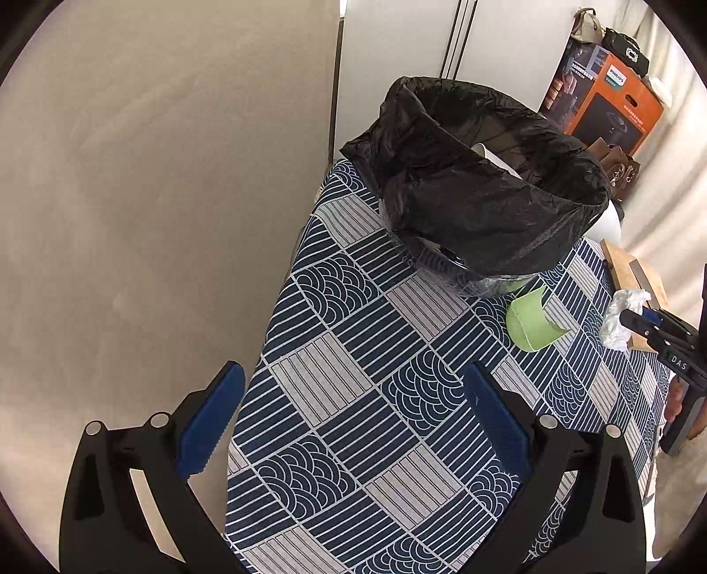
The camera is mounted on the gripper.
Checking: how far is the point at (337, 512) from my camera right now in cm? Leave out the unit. 19.0
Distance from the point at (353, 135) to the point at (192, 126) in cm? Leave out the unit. 118.9
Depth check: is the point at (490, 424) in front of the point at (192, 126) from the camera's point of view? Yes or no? Yes
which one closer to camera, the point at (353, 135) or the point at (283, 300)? point at (283, 300)
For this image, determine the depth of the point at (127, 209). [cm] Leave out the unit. 22.4
